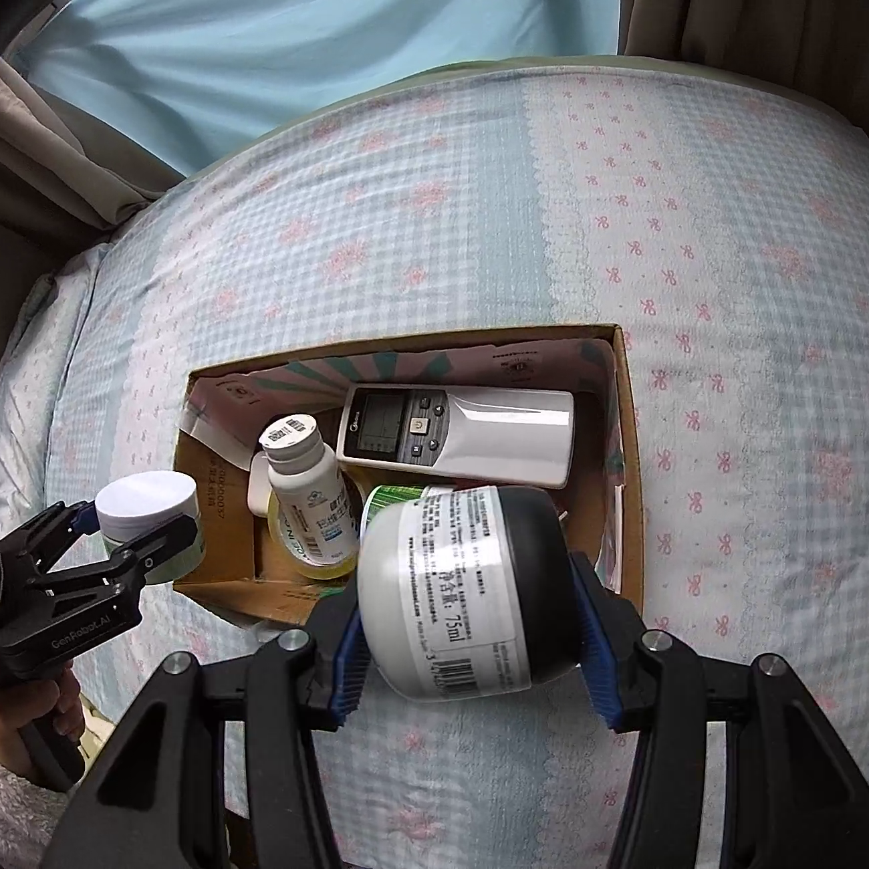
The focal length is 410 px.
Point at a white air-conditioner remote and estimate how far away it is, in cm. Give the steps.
Location: (480, 432)
Endpoints: (451, 476), (461, 386)
Size in pixels = sqrt((461 - 451)^2 + (476 - 386)^2) = 91 px
True size: about 5.6 cm
Distance from the camera = focal length * true size / size in pixels = 410 * 5.6 / 91 = 25.2 cm
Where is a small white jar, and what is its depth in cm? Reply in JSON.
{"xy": [138, 502], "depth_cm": 17.8}
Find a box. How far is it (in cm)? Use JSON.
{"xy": [246, 574], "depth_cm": 31.2}
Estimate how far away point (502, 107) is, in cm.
36.7
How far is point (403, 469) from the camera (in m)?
0.26
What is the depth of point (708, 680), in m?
0.07
